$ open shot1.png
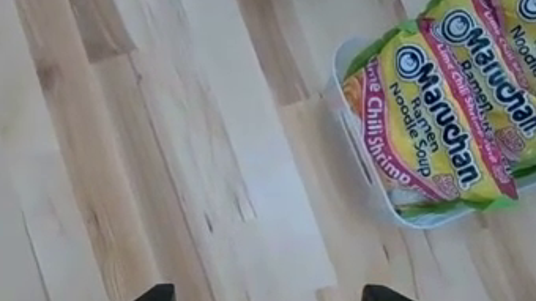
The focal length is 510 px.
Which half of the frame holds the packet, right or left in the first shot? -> Right.
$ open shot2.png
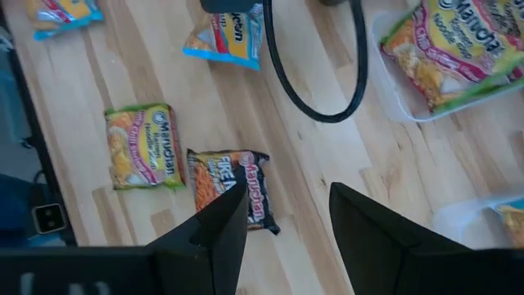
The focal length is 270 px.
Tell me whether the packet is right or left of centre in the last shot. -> Left.
